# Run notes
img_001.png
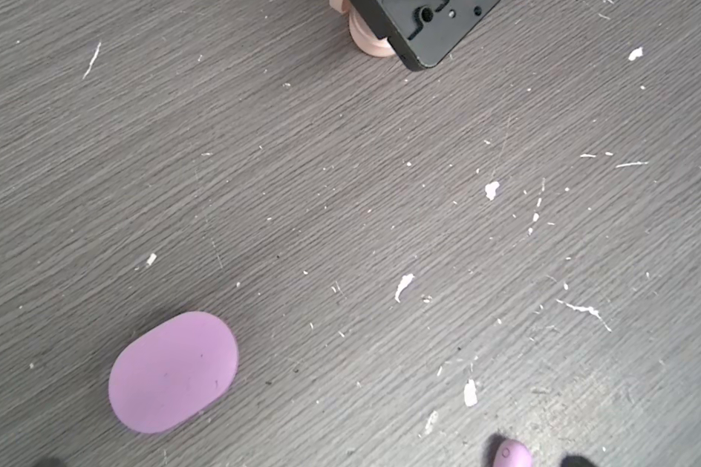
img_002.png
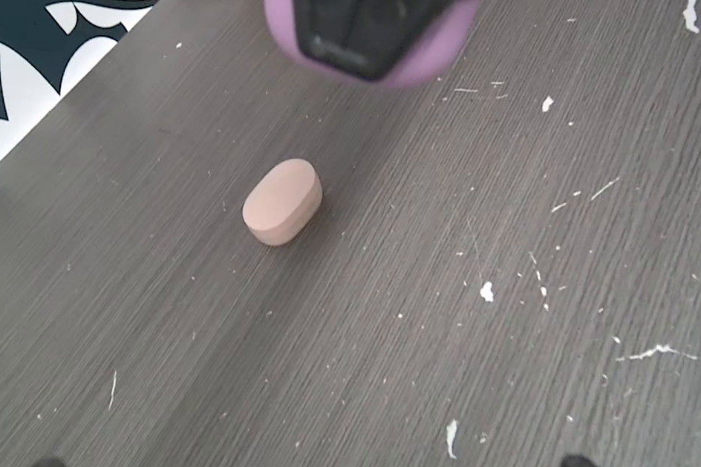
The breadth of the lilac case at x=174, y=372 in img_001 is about 4.1 cm.
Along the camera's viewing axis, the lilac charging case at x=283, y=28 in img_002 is 8.9 cm out.
